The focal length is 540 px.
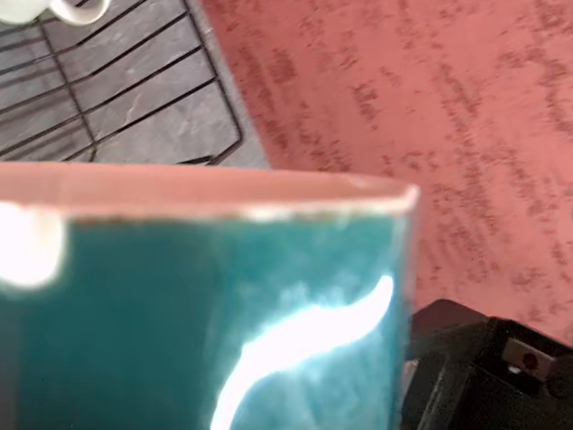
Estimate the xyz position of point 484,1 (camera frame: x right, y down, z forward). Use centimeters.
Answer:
(17.9, -19.8, 63.7)

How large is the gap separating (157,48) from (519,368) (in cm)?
43.6

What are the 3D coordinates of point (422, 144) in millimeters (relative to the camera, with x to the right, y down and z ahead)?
(139, -75, 710)

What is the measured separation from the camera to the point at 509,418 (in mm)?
243

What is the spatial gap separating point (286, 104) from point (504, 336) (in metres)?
0.527

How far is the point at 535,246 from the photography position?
71.7 centimetres

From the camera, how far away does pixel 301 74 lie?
72.1 centimetres

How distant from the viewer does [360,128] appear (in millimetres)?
725

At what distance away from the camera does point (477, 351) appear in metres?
0.248

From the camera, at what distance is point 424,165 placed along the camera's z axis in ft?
2.358

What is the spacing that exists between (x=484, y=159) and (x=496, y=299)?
6.33 inches

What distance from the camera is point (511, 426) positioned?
0.242 meters

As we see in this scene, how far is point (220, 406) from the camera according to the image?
0.054 m

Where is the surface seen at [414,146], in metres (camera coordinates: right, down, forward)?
(0.132, -0.074, 0.714)

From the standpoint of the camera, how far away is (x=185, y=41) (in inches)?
23.91
